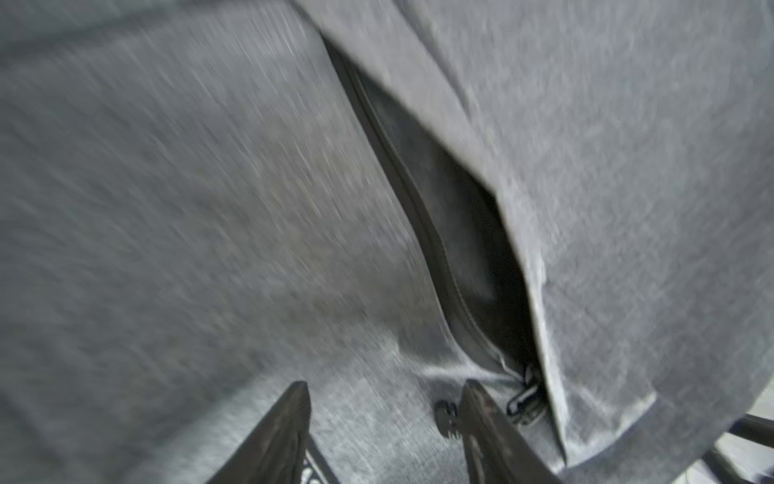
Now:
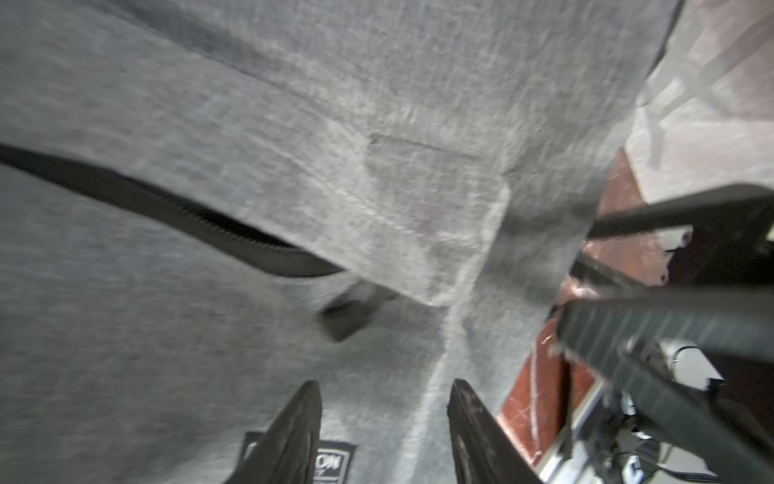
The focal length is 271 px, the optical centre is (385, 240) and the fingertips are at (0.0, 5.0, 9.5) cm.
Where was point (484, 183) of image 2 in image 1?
[633, 377]
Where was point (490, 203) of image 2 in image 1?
[636, 397]
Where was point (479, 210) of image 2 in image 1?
[623, 396]
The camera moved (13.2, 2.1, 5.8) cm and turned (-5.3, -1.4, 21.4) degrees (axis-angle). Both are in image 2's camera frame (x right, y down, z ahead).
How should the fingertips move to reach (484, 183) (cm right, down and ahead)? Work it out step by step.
Match in image 1: (633, 377)
Lens distortion: small
Without the rotation = (633, 377) rotated by (5.3, 1.4, -21.4) degrees = (667, 251)
Disparity in x = 667 - 484 = 183 px
Pixels from centre = 667 - 385 = 282 px
Depth = (focal length × move right - pixels from centre × move ahead) / disparity = (271 × 13.2 - 282 × 5.8) / 183 = (3577.2 - 1635.6) / 183 = 1941.6 / 183 = 10.6 cm
Right of the camera = (x - centre x) × depth / focal length = (484 - 385) × 10.6 / 271 = 3.9 cm
Down from the camera = (y - centre y) × depth / focal length = (183 - 240) × 10.6 / 271 = -2.2 cm
From the fingertips = (right, down, depth) - fingertips = (3.9, -2.2, 10.6) - (0.0, 5.0, 9.5) = (3.9, -7.2, 1.1) cm
Is that point where the fingertips would close? no
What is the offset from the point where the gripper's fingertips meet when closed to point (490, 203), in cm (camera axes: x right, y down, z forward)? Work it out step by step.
Match in image 1: (636, 397)
Lens distortion: small
Without the rotation = (636, 397) rotated by (5.3, 1.4, -21.4) degrees = (676, 268)
Disparity in x = 676 - 490 = 186 px
Pixels from centre = 676 - 385 = 291 px
Depth = (focal length × move right - pixels from centre × move ahead) / disparity = (271 × 13.2 - 291 × 5.8) / 186 = (3577.2 - 1687.8) / 186 = 1889.4 / 186 = 10.2 cm
Right of the camera = (x - centre x) × depth / focal length = (490 - 385) × 10.2 / 271 = 4.0 cm
Down from the camera = (y - centre y) × depth / focal length = (203 - 240) × 10.2 / 271 = -1.4 cm
From the fingertips = (right, down, depth) - fingertips = (4.0, -1.4, 10.2) - (0.0, 5.0, 9.5) = (4.0, -6.4, 0.7) cm
Is that point where the fingertips would close? no
